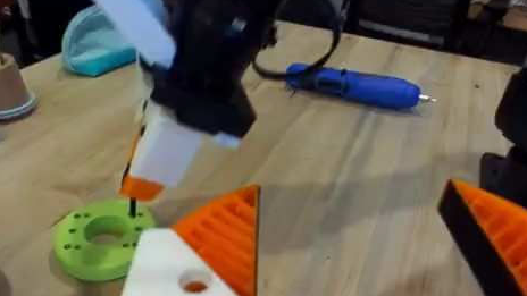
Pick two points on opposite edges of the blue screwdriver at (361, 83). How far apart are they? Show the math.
Real span ~ 4.2 cm
Endpoints: (359, 101), (363, 73)
Apparent span = sqrt((363 - 359)**2 + (101 - 73)**2) = 28 px
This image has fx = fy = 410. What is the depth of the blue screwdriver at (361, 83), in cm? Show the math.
Distance from the camera = focal length * real span / apparent span = 410 * 4.2 / 28 = 61.5 cm
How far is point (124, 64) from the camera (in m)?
0.707
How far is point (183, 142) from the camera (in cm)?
26.1
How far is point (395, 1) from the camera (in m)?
1.665
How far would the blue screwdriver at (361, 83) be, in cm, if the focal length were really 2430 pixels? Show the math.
Distance from the camera = focal length * real span / apparent span = 2430 * 4.2 / 28 = 364.5 cm
